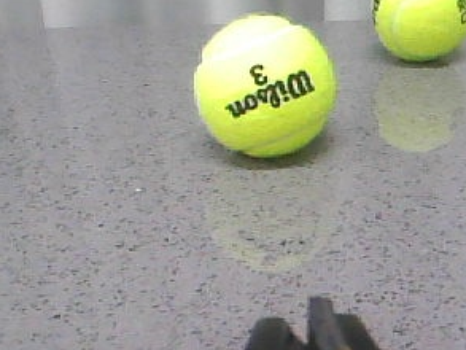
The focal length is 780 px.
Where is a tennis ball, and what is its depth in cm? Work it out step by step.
Location: (264, 86)
Opposite edges: (264, 15), (264, 156)
Size in the image = 156 − 15 = 141 px
Physical size ≈ 6.5 cm
Depth = focal length × physical size / size in the image = 780 × 6.5 / 141 = 36.0 cm
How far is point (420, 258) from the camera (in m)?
0.294
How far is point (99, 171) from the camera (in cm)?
37.9
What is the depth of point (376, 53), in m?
0.561
